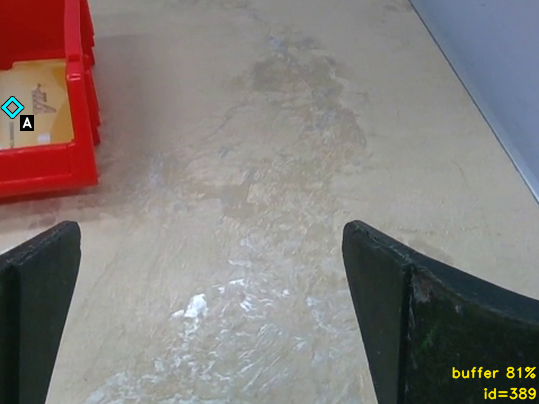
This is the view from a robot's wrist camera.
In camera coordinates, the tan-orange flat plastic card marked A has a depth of 32.5 cm.
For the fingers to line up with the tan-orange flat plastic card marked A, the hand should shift 14.7 cm left.
